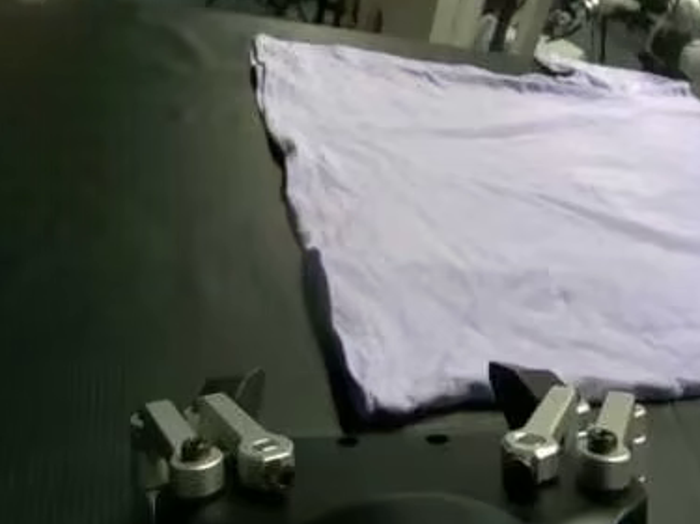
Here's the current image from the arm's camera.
At what distance from the camera does the spot at pixel x=68, y=101 appear (m)? Leave out the unit.
0.400
The spot at pixel x=516, y=170 to the spot at pixel x=68, y=101, how far (m)? Leave out the unit.
0.314
Depth comparison between the spot at pixel x=264, y=8 and the spot at pixel x=376, y=8: which is farther?
spot at pixel x=264, y=8
For this photo, is the spot at pixel x=310, y=8 or the spot at pixel x=516, y=170 closer to the camera?
spot at pixel x=516, y=170
Pick the farther one: the spot at pixel x=198, y=191 or the spot at pixel x=501, y=142.
spot at pixel x=501, y=142
